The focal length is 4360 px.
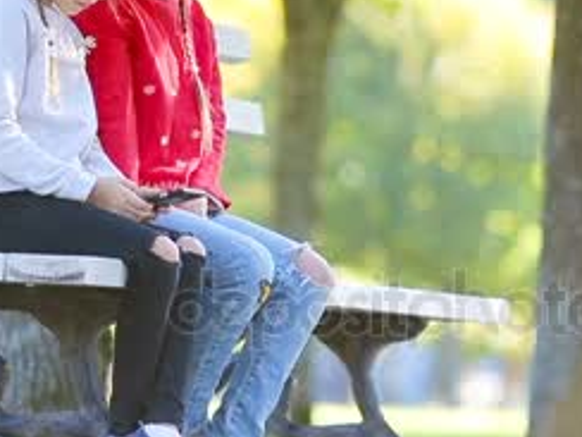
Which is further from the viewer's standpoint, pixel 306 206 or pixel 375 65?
pixel 375 65

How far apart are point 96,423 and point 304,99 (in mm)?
16464

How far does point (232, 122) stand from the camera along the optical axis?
14.2 metres

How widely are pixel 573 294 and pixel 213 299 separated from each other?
9968 mm

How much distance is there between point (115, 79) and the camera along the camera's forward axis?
446 inches

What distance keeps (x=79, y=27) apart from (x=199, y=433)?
112 cm

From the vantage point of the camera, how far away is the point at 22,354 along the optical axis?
15.6m

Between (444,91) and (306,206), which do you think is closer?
(306,206)

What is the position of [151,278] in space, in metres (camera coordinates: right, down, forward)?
(-0.33, 0.14, 10.35)

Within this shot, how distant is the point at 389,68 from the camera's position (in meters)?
67.6

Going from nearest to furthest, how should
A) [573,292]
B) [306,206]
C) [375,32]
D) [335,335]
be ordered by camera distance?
[335,335]
[573,292]
[306,206]
[375,32]

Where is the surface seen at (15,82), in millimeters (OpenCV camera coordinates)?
(-668, -330, 10591)

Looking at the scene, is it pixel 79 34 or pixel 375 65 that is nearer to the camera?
pixel 79 34

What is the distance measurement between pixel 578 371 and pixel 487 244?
159ft

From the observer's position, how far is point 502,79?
6847 centimetres

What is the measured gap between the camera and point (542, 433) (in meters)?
20.7

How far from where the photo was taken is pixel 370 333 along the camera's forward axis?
12.7m

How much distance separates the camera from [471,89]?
6818 centimetres

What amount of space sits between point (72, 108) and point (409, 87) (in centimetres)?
5667

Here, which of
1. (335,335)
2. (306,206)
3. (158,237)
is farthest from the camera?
(306,206)

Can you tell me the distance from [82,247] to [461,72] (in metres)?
58.1

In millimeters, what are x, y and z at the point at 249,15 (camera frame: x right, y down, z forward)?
(-483, -2344, 50377)

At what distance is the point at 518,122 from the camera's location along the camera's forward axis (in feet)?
224
